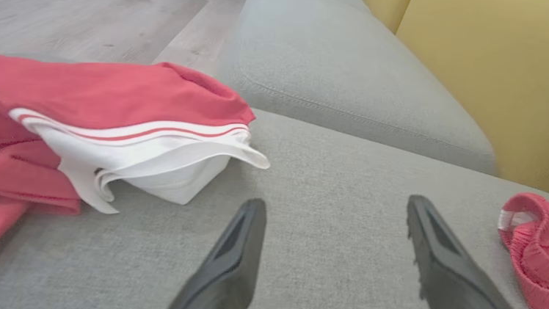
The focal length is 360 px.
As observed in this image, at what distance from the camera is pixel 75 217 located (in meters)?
0.22

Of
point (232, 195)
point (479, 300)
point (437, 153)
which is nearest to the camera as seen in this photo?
point (479, 300)

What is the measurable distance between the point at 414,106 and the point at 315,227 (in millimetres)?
480

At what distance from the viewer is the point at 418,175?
1.238 feet

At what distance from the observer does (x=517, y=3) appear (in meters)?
0.80

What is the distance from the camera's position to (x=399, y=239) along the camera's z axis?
0.871ft

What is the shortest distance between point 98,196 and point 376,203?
8.01 inches

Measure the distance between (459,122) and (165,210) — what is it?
62.2cm

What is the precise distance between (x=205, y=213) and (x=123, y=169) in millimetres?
56

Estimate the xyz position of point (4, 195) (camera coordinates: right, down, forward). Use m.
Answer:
(-0.132, 0.021, 0.195)

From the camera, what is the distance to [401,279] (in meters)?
0.23

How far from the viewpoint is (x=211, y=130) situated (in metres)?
0.29

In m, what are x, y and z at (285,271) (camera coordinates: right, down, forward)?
(0.007, 0.072, 0.218)

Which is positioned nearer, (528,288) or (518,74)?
(528,288)

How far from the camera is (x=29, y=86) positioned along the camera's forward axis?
0.25 metres

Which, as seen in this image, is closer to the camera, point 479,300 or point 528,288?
point 479,300

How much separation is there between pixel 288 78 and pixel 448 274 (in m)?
0.55

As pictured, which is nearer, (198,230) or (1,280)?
(1,280)

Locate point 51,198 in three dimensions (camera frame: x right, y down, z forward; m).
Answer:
(-0.116, 0.024, 0.206)

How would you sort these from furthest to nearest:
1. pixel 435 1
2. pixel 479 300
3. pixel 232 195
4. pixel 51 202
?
1. pixel 435 1
2. pixel 232 195
3. pixel 51 202
4. pixel 479 300

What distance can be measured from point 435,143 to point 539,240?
1.279ft

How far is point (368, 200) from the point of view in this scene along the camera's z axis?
0.988 feet

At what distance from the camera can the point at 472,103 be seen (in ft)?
2.80
